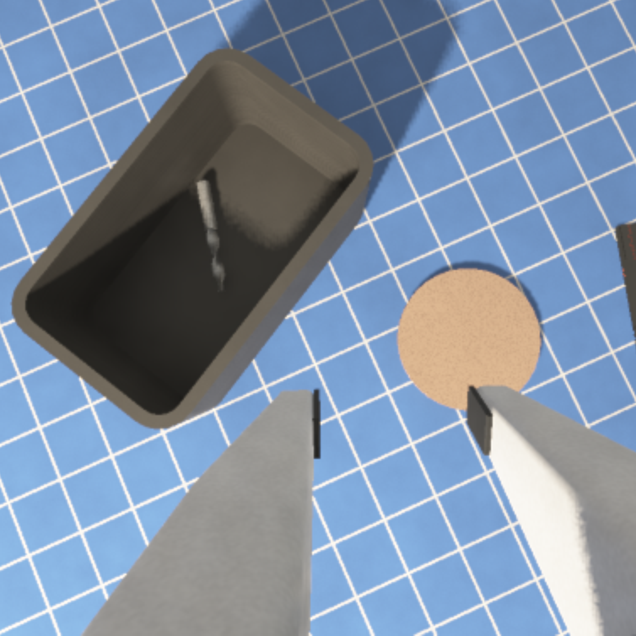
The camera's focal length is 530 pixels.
How distant is the drill bit near (211,231) from the gripper fingertips in cm? Return JSON.
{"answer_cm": 23.7}

The coaster near (468,336) sideways from the fingers: how far in cm? Return JSON. Count left as positive.
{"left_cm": -7.3}

Is the gripper going to be short of the bin near (156,255) even after moving 50 centimetres in the direction it points? Return JSON.
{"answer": false}

Which of point (210,130) and point (493,108) sits nearer to my fingertips? Return JSON.
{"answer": "point (210,130)"}

Question for the scene: gripper goes 9 centimetres ahead in its facing direction — is the coaster near (468,336) still beyond it? Return JSON.
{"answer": true}

Say whether the arm needs to shift left or right to align with the bin near (156,255). Return JSON.
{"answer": "left"}

